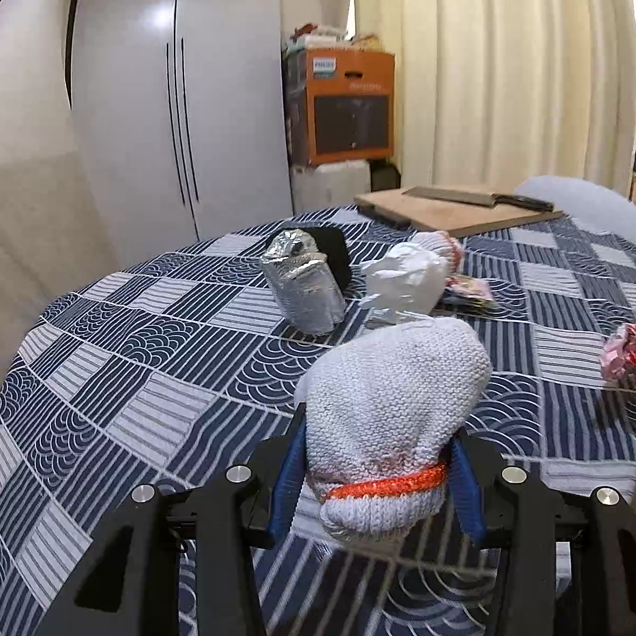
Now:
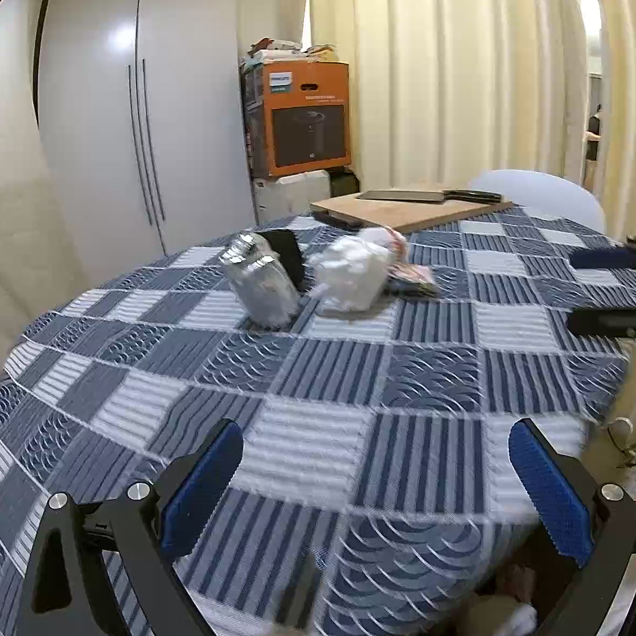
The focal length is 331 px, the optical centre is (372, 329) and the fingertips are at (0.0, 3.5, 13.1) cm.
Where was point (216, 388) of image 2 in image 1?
[249, 404]
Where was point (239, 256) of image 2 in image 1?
[282, 256]
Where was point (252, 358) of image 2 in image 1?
[291, 371]
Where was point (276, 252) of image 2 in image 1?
[324, 253]
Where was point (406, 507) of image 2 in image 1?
[459, 561]
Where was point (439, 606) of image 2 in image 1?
out of view
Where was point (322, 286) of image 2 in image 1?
[373, 296]
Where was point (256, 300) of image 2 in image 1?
[298, 304]
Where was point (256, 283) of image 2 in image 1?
[300, 287]
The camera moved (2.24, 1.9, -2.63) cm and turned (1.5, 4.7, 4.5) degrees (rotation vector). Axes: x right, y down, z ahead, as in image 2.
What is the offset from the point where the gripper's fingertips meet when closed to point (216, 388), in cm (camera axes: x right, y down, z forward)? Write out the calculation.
In image 1: (249, 404)
Lens distortion: noticeable, but triangulation still works here
Without the rotation = (249, 404) rotated by (-1.5, -4.7, -4.5) degrees = (223, 427)
Shift in y = 427 - 388 = 39 px
Pixels from centre = 427 - 329 = 98 px
Depth = (focal length * move down - pixels from centre * move ahead) / shift = (331 * 1.9 - 98 * (-2.63)) / 39 = (628.9 - (-257.74)) / 39 = 886.64 / 39 = 22.7 cm
Right of the camera ~ -11.8 cm
Down from the camera ~ 4.5 cm
Offset = (right, down, depth) - fingertips = (-11.8, 4.5, 22.7) - (0.0, 3.5, 13.1) = (-11.8, 1.0, 9.6) cm
Between the fingers? no
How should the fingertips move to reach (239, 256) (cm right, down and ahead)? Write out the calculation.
In image 1: (282, 256)
Lens distortion: too large to triangulate
Depth by eye ~ 26.0 cm
Right of the camera ~ -11.3 cm
Down from the camera ~ -6.2 cm
Offset = (right, down, depth) - fingertips = (-11.3, -6.2, 26.0) - (0.0, 3.5, 13.1) = (-11.3, -9.7, 12.9) cm
Between the fingers? no
